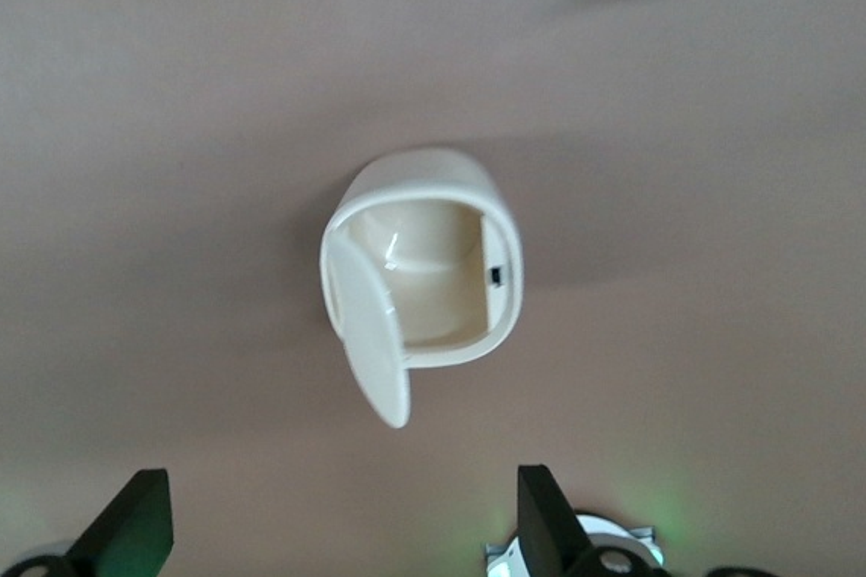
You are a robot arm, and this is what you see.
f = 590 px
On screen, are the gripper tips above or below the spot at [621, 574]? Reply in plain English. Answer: The gripper tips appear above the spot at [621, 574] in the image.
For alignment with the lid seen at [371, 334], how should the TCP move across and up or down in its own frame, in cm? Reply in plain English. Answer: Move 0.2 cm to the left and 2.8 cm down.
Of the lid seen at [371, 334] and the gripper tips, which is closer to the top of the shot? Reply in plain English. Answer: The lid seen at [371, 334] is closer to the top edge than the gripper tips.
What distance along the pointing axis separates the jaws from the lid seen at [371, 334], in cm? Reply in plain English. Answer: Something like 23.8 cm.
